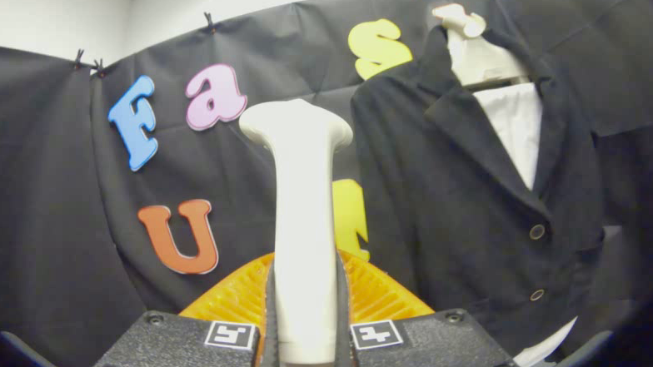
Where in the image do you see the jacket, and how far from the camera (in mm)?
(469, 191), 283 mm

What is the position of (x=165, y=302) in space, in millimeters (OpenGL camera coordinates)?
(-554, -522, -739)

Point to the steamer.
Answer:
(302, 216)

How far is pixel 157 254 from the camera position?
732mm

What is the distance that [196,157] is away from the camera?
0.713 metres

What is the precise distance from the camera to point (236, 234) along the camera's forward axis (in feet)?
2.460

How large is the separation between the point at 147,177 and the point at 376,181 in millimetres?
729

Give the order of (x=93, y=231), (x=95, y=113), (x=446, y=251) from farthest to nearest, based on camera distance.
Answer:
1. (x=95, y=113)
2. (x=93, y=231)
3. (x=446, y=251)

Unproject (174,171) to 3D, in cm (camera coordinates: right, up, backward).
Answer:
(-45.2, 2.6, -71.2)

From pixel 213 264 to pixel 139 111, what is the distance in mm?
604

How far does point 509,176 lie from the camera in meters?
0.268

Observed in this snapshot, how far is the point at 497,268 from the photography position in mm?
272

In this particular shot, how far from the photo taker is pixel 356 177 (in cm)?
74.2

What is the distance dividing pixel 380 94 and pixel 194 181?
2.032ft

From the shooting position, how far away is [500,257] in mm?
273

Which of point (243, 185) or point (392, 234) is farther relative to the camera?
point (243, 185)

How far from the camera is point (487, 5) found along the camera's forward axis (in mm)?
722

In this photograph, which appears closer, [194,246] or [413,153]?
[413,153]
